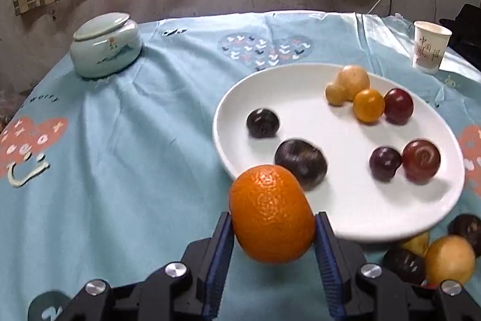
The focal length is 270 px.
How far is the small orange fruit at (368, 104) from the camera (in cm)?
29.9
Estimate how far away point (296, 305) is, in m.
0.17
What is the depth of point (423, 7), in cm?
104.5
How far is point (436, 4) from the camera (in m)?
1.03
